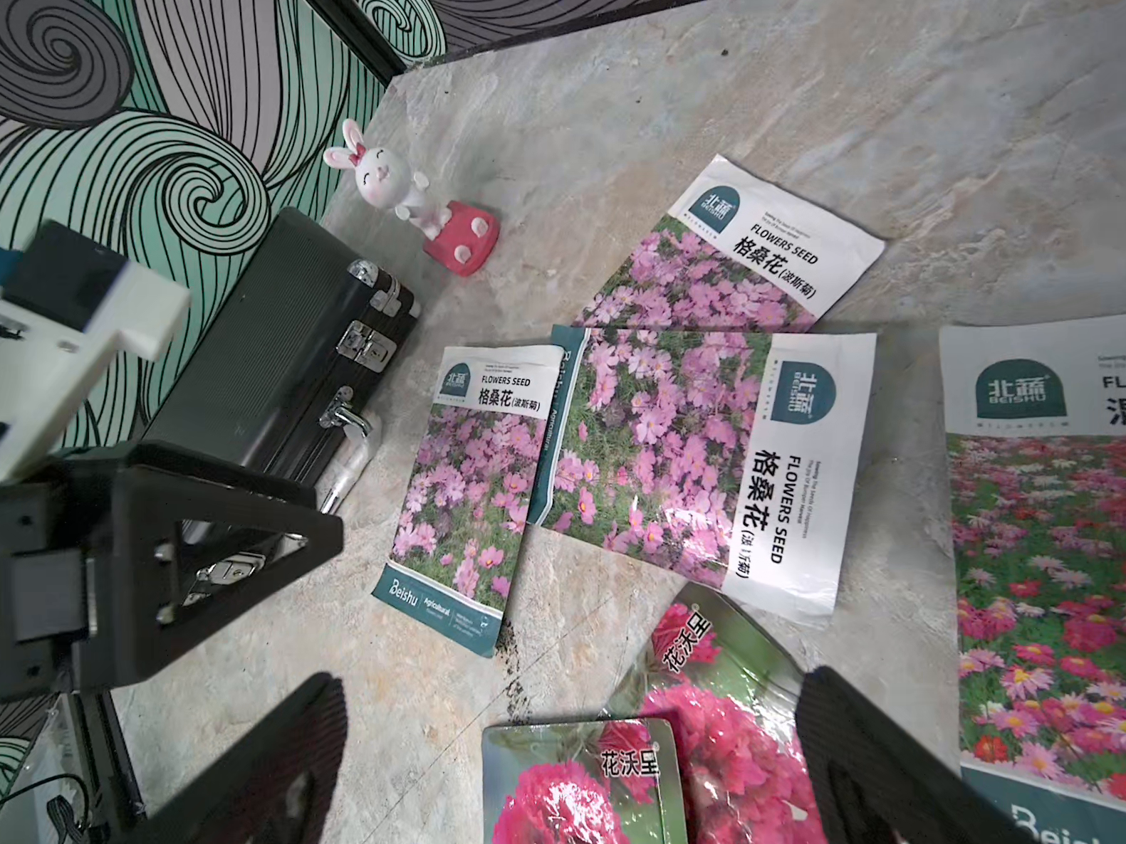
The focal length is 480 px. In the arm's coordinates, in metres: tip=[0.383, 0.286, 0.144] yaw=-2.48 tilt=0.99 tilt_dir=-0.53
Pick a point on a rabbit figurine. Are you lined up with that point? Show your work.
Rabbit figurine: pixel (392, 185)
Spot straight below the gripper: (722, 677)
Offset right in the image ≈ -0.185 m
Offset up in the image ≈ 0.303 m
Image right, in the arm's axes = (cos(yaw), sin(yaw)) = (cos(-2.48), sin(-2.48)) = (-0.789, -0.614)
Image up, in the arm's axes = (-sin(yaw), cos(yaw)) = (0.614, -0.789)
Move = offset right × image right + offset up × image up = -0.185 × (-0.789, -0.614) + 0.303 × (0.614, -0.789) = (0.332, -0.125) m
Goal = tip + move = (0.383, 0.286) + (0.332, -0.125) = (0.715, 0.161) m
Length of the move = √(0.332² + (-0.125)²) = 0.355 m
Lined up (within 0.02 m)? 0.355 ≥ 0.02, so no
